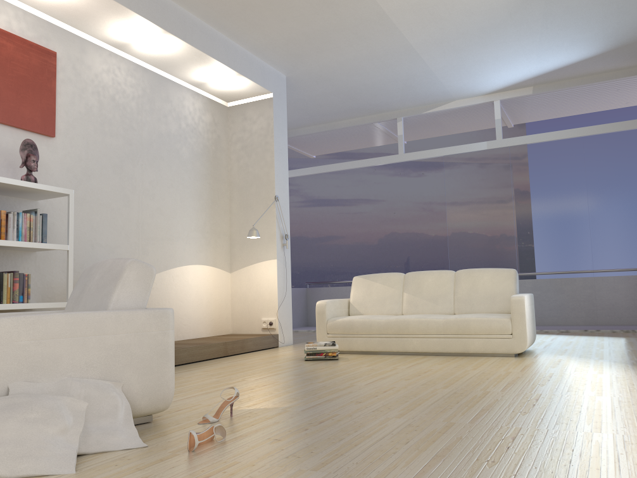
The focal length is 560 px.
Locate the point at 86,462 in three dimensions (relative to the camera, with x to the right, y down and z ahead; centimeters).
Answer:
(-90, 87, 219)

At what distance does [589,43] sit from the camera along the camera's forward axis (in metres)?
6.85

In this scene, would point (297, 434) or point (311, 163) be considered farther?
point (311, 163)

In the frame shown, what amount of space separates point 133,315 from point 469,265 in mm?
6584

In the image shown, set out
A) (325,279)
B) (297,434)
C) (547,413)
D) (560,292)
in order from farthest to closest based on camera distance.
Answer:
(325,279) > (560,292) > (547,413) > (297,434)

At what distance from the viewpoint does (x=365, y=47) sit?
677 cm

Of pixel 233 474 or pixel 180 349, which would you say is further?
pixel 180 349

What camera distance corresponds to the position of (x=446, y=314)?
599 cm

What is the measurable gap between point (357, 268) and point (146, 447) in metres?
11.6

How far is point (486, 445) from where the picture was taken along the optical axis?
7.39 ft

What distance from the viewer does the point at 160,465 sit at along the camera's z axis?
2.12 m

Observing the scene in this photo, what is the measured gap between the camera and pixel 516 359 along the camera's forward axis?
16.4 feet

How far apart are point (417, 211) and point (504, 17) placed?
847 centimetres

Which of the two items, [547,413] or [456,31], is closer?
[547,413]

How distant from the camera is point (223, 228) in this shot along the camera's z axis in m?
7.27

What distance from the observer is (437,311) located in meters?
6.02

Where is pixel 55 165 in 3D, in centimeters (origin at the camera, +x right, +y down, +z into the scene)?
(-237, -66, 508)

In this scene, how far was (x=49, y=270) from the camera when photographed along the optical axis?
4.94m

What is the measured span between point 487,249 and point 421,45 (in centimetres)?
323

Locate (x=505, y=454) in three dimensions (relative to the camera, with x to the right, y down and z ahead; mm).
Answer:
(708, 814, 2120)

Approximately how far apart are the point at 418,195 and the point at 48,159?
10682 millimetres

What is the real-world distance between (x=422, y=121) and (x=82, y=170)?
19.4ft

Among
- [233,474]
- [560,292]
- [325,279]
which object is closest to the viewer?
[233,474]
